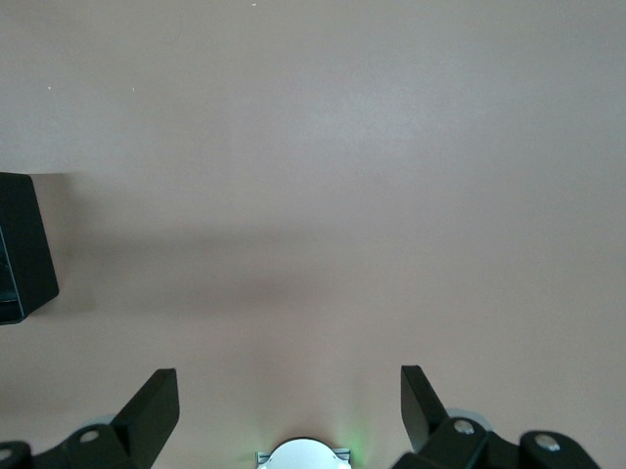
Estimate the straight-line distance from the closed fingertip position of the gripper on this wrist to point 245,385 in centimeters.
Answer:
62.6

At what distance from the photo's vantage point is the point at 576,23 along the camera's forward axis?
61.3 cm

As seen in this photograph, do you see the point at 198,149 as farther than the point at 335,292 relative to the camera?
No

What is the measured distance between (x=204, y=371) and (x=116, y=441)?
0.677 m

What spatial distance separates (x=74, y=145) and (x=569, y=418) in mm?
1061

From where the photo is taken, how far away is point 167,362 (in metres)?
0.724

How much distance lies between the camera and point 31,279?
615 mm

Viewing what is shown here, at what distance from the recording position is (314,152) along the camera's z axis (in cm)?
65.3

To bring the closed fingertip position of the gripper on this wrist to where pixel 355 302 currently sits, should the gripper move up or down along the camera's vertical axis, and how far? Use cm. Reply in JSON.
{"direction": "down", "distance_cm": 6.3}

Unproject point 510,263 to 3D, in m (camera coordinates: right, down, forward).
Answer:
(0.355, 0.050, 0.686)

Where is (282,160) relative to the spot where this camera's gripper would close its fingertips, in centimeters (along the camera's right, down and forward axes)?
(-4.7, -19.0, 49.1)

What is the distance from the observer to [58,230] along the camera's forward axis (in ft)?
2.225

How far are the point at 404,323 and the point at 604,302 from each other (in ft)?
1.231

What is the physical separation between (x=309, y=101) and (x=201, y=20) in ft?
0.715

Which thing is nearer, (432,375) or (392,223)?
(392,223)

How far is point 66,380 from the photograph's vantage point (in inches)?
28.82

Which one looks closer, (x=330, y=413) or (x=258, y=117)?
(x=258, y=117)

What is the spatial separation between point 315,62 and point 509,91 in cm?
33.0

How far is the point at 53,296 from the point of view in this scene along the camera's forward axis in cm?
67.2

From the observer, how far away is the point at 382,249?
0.683 metres

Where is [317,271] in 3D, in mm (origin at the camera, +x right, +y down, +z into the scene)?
(3, 64, 690)

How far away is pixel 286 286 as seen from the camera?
27.39 inches

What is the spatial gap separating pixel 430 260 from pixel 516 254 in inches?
6.18

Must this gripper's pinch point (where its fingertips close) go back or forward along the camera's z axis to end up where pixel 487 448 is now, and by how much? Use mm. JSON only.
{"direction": "back", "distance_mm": 66}

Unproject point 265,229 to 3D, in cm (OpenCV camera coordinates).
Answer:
(-8.9, -1.2, 67.7)
